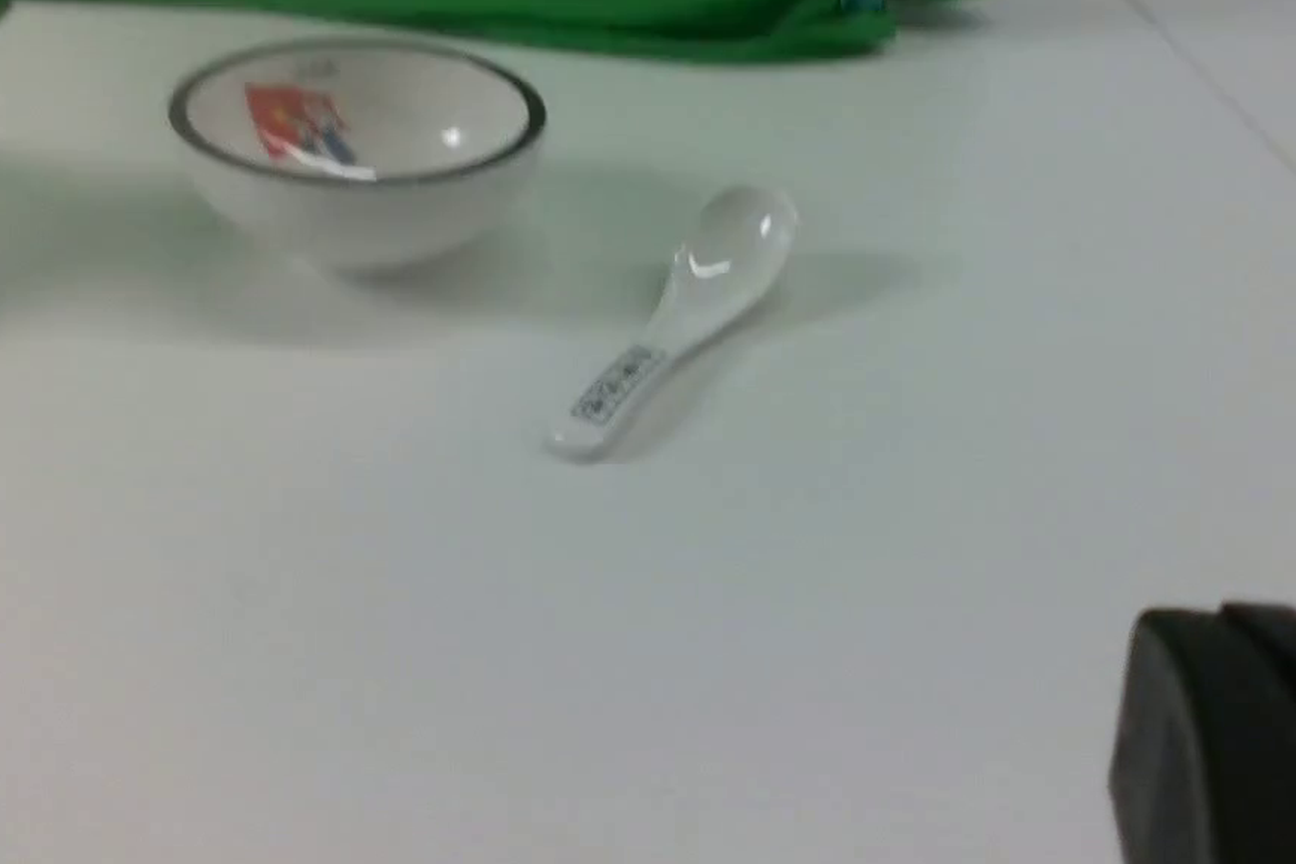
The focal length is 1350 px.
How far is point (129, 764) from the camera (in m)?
0.27
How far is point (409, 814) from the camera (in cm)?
26.3
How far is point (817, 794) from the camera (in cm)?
27.8
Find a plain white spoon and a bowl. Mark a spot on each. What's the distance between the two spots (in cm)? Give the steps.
Plain white spoon: at (729, 260), depth ≈ 43.3 cm
Bowl: at (363, 136), depth ≈ 45.2 cm
Gap in the image plane ≈ 12.9 cm
Depth gap = 45.2 − 43.3 = 1.9 cm
Total distance = √(gap in the image plane² + depth gap²) = √(12.9² + 1.9²) = 13.0 cm
